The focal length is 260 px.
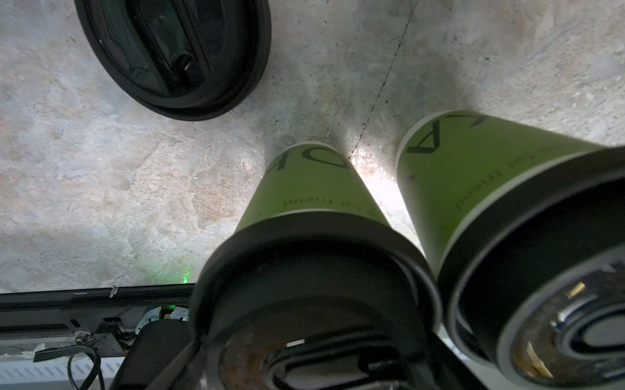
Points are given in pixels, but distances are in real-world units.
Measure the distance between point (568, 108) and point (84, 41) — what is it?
29.2 cm

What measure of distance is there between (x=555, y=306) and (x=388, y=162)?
12.1cm

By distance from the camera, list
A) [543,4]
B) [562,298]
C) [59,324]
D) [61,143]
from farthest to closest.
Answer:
[59,324]
[61,143]
[543,4]
[562,298]

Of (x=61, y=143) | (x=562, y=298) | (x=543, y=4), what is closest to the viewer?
(x=562, y=298)

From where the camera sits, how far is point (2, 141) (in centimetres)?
16.7

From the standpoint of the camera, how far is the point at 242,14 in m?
0.115

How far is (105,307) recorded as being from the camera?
0.757 feet

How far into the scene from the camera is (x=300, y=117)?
16.6cm

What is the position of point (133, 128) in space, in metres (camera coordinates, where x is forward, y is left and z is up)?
(0.166, 0.114, 0.039)

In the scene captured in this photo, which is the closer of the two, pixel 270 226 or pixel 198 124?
pixel 270 226

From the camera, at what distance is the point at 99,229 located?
20.2cm

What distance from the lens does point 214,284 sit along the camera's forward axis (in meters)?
0.079

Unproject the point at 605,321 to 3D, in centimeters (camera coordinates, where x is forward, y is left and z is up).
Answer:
(7.2, -8.1, -3.3)

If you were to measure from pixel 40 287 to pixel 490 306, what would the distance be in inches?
13.07

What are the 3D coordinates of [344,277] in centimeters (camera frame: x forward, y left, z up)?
(7.0, -0.8, -2.1)

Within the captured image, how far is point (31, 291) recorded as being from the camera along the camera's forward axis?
0.233 metres

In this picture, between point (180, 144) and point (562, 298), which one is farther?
point (180, 144)

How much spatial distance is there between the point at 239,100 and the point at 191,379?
0.379ft

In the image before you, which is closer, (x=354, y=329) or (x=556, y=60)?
(x=354, y=329)

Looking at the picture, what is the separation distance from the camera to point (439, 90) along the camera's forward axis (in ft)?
0.524

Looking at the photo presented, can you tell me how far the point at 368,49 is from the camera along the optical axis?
0.148m

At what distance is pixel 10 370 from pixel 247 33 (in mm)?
418

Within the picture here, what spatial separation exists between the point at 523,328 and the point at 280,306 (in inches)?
2.75
